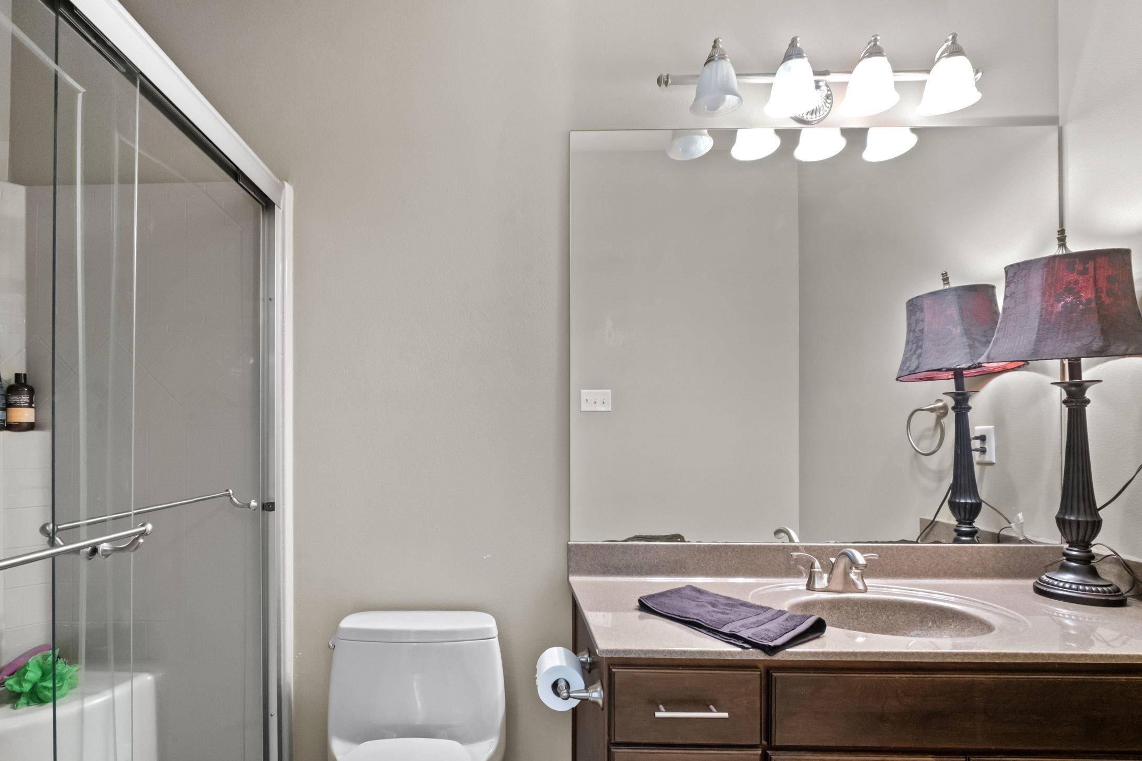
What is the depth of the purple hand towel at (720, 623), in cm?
127.4
